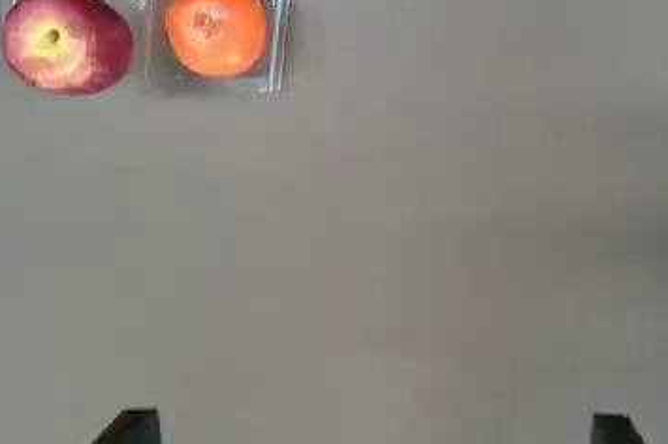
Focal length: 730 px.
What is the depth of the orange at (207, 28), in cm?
54.4
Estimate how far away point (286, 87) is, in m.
0.631
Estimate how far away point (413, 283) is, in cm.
66.0
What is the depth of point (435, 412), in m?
0.683
